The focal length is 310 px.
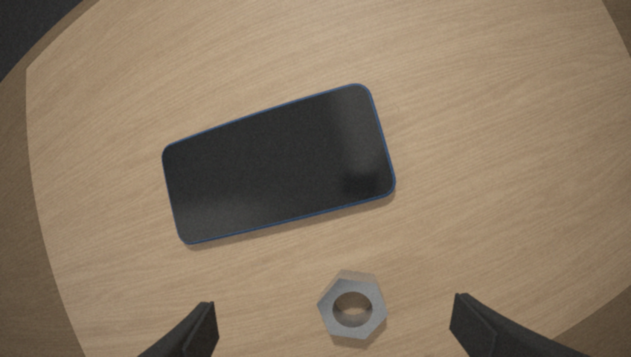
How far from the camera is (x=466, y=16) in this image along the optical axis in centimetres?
18.6

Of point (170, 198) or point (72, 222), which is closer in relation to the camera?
point (170, 198)

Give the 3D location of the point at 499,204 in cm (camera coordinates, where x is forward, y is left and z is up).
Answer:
(18.2, -12.4, -1.8)

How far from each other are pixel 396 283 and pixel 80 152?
0.29 meters

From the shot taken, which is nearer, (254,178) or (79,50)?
(254,178)

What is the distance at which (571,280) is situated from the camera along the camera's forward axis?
170 millimetres

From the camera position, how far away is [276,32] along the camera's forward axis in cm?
20.5

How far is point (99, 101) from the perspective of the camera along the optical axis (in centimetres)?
22.8

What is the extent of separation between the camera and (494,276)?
18.1cm

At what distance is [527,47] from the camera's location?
0.587ft

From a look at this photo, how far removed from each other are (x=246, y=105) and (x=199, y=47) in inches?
2.64

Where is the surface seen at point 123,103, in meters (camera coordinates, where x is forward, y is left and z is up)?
(0.223, 0.164, 0.064)

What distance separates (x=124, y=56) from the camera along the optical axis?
225 millimetres

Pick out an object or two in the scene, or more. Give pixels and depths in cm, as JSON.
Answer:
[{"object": "nut", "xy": [346, 320], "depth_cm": 18.3}, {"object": "phone", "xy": [278, 166], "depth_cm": 19.4}]

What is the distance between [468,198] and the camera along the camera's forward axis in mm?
185

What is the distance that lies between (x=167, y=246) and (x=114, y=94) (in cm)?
14.1

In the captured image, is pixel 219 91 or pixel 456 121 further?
pixel 219 91

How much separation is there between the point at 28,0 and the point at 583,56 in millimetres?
2678
